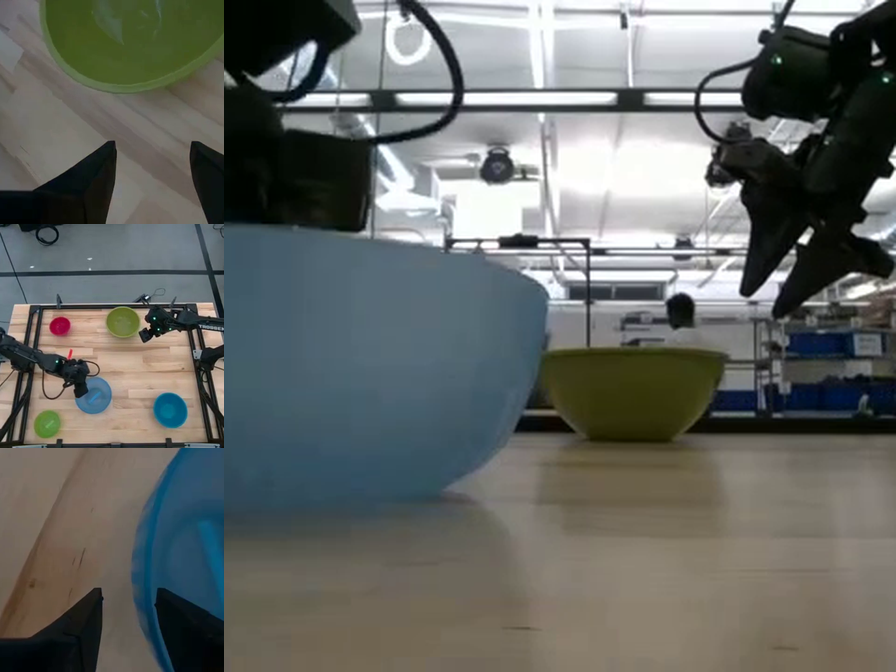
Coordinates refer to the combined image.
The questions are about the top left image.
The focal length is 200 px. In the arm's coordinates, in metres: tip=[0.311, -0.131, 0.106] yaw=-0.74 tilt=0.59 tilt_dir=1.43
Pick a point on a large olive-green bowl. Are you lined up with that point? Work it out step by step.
Large olive-green bowl: at (144, 37)
Where the gripper would land: (181, 141)
Offset right in the picture: about -0.036 m
Offset up in the picture: about 0.118 m
Picture right, in the arm's axes = (cos(yaw), sin(yaw)) = (cos(-0.74), sin(-0.74)) = (0.738, -0.674)
Picture up, in the arm's axes = (-sin(yaw), cos(yaw)) = (0.674, 0.738)
Move = offset right * picture right + offset up * picture up = -0.036 * (0.738, -0.674) + 0.118 * (0.674, 0.738) = (0.053, 0.111) m
New position = tip + move = (0.311, -0.131) + (0.053, 0.111) = (0.364, -0.020) m
Distance to move = sqrt(0.053^2 + 0.111^2) = 0.123 m
Lined up (within 0.02 m)? 0.123 >= 0.02, so no
